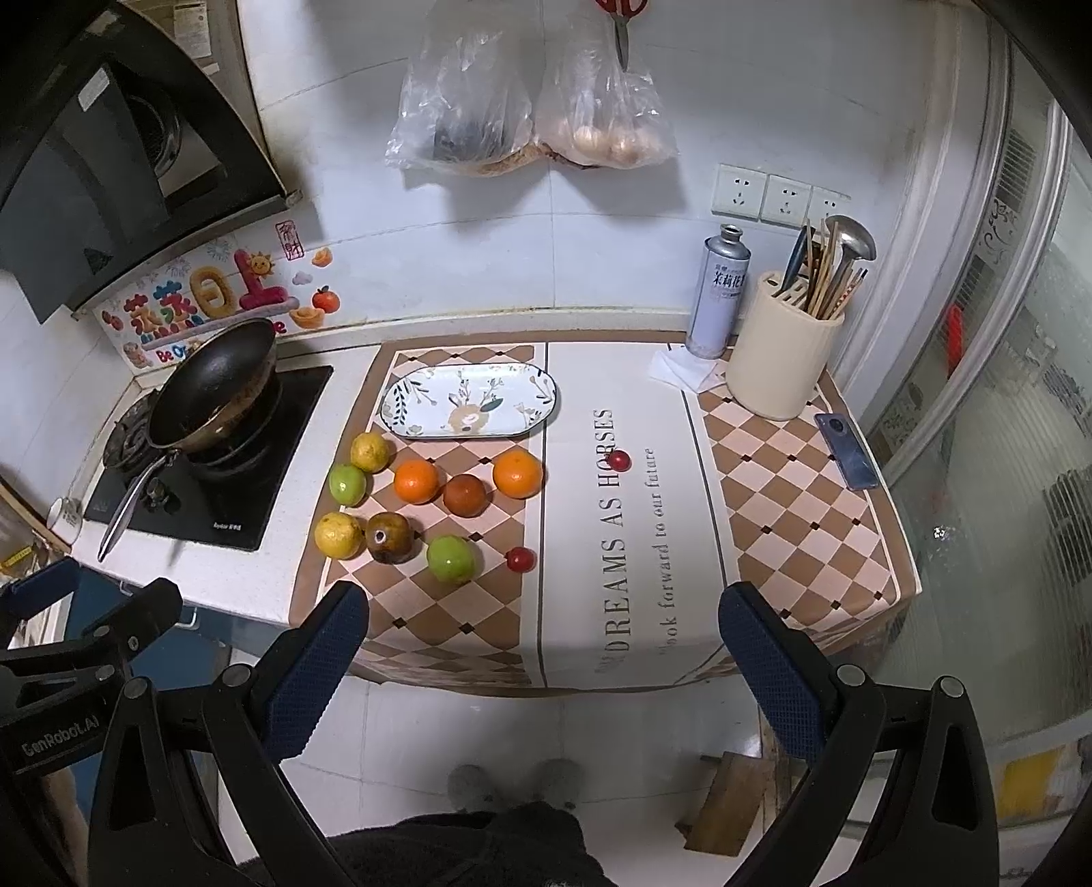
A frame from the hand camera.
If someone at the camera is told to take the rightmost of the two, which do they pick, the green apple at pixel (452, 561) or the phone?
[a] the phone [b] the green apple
[a] the phone
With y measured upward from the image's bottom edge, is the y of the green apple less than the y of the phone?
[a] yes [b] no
[a] yes
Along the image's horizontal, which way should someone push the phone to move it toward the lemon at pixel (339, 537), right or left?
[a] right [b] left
[b] left
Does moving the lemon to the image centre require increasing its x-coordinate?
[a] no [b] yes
[b] yes
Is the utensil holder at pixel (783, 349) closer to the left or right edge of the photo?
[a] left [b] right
[b] right
